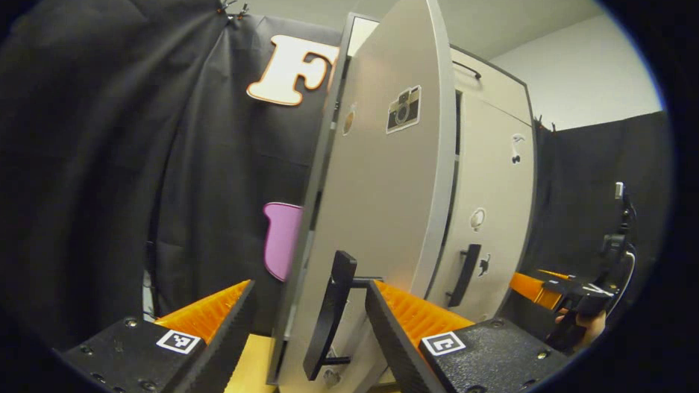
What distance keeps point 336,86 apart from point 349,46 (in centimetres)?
12.0

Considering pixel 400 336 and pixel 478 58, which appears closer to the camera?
pixel 400 336

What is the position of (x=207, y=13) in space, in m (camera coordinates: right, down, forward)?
(-0.422, -0.654, 0.427)

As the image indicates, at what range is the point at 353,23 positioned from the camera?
1.239 feet

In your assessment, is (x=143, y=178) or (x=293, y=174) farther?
(x=293, y=174)

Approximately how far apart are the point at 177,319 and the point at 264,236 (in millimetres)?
605

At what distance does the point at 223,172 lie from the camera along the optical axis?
1.957 ft

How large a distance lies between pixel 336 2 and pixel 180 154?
195.7 centimetres

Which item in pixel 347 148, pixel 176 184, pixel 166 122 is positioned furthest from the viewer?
pixel 176 184

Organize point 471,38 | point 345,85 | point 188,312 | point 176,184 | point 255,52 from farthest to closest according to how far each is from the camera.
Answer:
1. point 471,38
2. point 255,52
3. point 176,184
4. point 345,85
5. point 188,312

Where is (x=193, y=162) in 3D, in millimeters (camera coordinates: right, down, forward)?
(-424, -99, 544)

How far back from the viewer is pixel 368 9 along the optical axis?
1428 millimetres

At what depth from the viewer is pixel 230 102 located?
1.956 feet

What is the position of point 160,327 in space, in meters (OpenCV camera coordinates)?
(-0.072, 0.064, 0.059)

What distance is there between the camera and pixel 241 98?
60.4 centimetres

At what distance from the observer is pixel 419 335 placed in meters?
0.086

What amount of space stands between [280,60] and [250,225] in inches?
23.68

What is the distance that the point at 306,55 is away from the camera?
661 millimetres

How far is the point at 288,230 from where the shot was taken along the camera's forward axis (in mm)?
659

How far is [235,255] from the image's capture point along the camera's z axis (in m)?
0.623

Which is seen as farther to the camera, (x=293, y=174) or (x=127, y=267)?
(x=293, y=174)

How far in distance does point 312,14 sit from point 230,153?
1737 millimetres

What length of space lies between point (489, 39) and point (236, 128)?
217.1 centimetres
